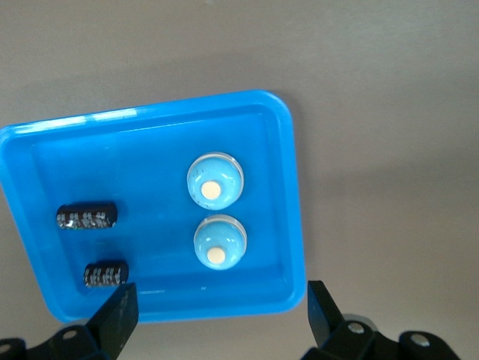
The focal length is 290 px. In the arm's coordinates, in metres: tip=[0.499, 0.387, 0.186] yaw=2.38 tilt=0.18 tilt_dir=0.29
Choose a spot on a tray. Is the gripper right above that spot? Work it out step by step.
Tray: at (150, 127)
Where the gripper would land: (243, 193)
Offset right in the picture ~ -0.106 m
Offset up in the picture ~ 0.073 m
Picture right, in the arm's axes = (cos(yaw), sin(yaw)) = (cos(2.38), sin(2.38)) = (-0.724, 0.690)
Picture up, in the arm's axes = (-sin(yaw), cos(yaw)) = (-0.690, -0.724)
Move = offset right * picture right + offset up * picture up = -0.106 * (-0.724, 0.690) + 0.073 * (-0.690, -0.724) = (0.026, -0.126) m
Goal = tip + move = (0.499, 0.387) + (0.026, -0.126) = (0.525, 0.261) m
Length of the move = sqrt(0.026**2 + (-0.126)**2) = 0.129 m
Lined up (within 0.02 m)? 0.129 >= 0.02, so no
